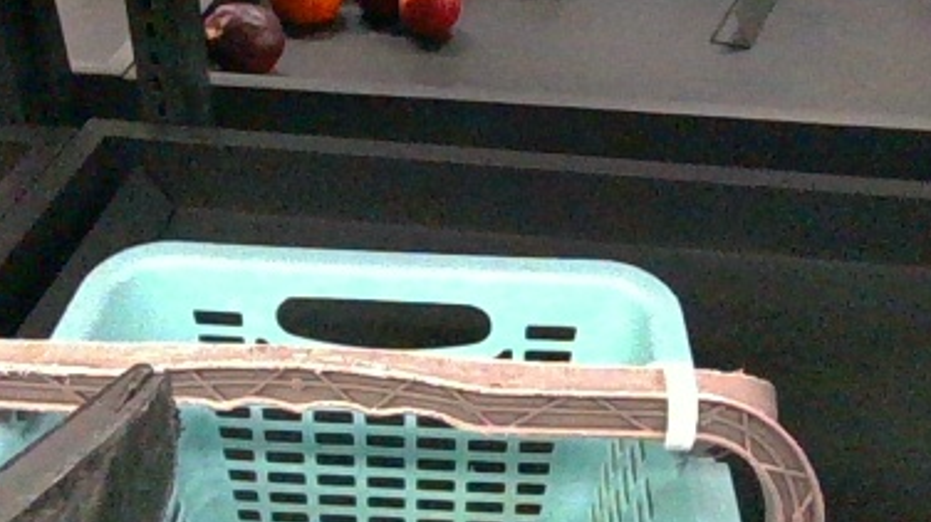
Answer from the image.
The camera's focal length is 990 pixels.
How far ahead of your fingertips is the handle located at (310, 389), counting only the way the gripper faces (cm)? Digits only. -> 14.1
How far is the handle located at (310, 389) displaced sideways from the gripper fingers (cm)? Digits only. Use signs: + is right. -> -5.7
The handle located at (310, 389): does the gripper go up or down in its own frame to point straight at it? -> down
